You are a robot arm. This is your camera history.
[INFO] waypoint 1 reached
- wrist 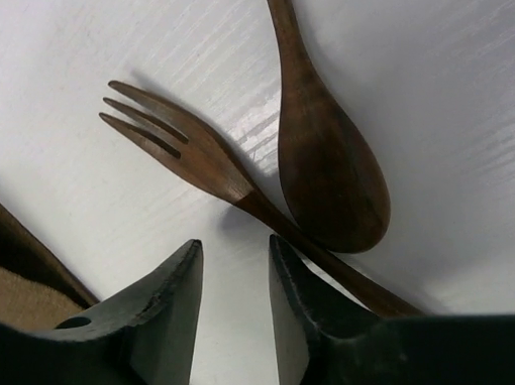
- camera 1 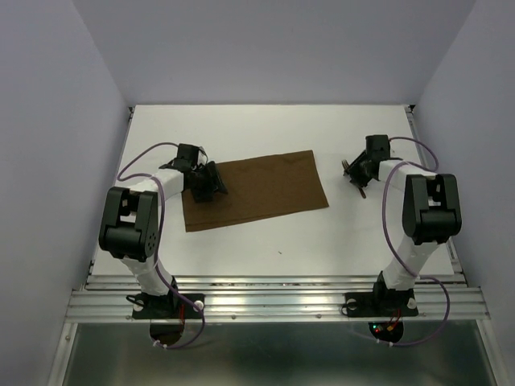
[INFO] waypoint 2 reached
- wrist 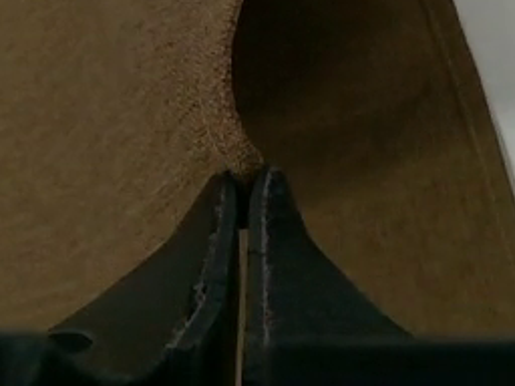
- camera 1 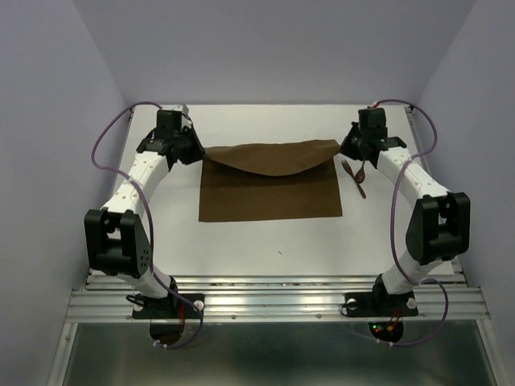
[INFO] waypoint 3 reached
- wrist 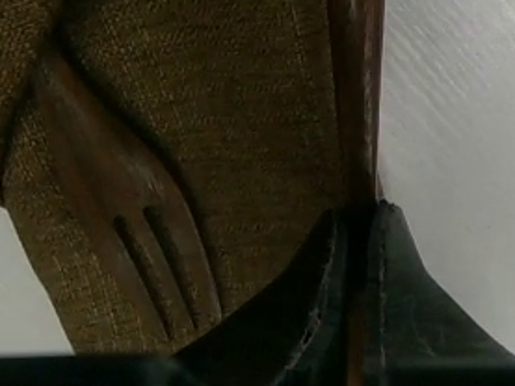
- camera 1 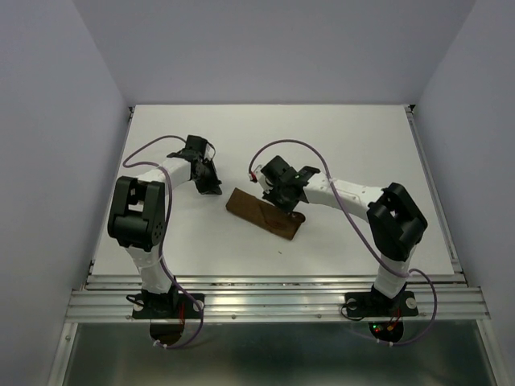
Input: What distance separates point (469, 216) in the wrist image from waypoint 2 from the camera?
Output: 26.8 centimetres
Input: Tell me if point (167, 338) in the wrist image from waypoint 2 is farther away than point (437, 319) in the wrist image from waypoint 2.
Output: no
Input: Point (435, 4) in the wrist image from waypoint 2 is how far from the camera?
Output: 25.4 centimetres
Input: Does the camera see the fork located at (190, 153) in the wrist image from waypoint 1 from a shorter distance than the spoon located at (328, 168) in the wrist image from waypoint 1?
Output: no
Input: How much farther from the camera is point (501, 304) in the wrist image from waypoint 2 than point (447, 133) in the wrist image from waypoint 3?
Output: 9.0 centimetres
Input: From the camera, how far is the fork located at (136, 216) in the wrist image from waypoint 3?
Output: 18.6 centimetres
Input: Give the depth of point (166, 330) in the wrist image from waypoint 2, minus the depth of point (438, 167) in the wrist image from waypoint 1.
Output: -3.7 centimetres
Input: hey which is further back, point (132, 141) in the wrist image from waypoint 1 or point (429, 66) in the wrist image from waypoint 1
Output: point (132, 141) in the wrist image from waypoint 1
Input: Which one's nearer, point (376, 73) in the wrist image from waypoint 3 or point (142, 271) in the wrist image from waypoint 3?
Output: point (376, 73) in the wrist image from waypoint 3
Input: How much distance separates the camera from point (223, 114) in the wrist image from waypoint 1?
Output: 13.7 centimetres
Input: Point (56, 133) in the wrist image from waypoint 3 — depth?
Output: 17.4 centimetres
